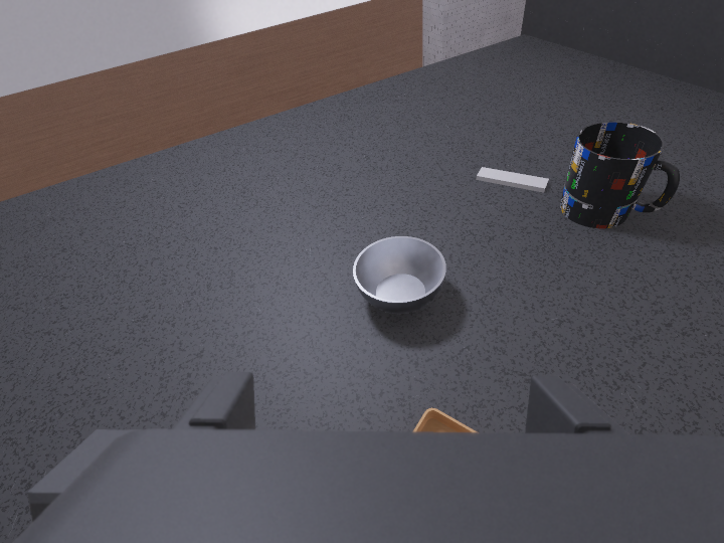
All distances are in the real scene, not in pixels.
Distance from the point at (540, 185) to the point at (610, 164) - 11.8 centimetres
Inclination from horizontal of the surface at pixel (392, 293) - 0 deg
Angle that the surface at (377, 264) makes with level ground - 60 deg
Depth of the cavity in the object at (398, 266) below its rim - 3.8 centimetres
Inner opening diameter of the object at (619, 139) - 7.7 centimetres
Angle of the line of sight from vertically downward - 44 deg
